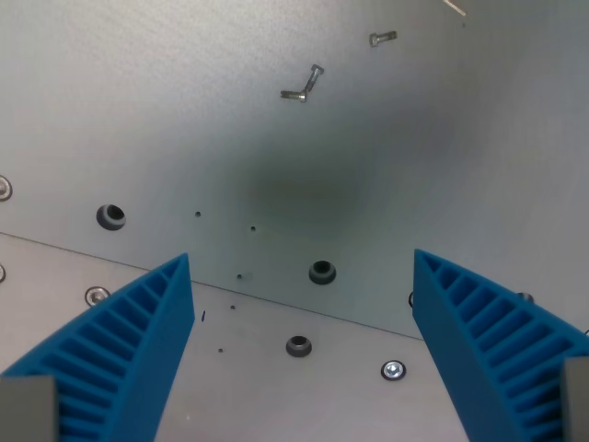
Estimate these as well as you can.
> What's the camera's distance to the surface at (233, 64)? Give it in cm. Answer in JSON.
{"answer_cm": 25.8}
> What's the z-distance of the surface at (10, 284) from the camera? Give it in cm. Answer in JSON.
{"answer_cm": 30.2}
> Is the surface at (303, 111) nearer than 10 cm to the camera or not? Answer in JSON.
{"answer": false}
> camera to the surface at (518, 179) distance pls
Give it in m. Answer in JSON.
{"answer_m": 0.282}
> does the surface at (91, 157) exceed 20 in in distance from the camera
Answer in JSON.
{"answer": false}
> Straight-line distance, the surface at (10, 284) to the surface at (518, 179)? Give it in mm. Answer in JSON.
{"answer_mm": 272}
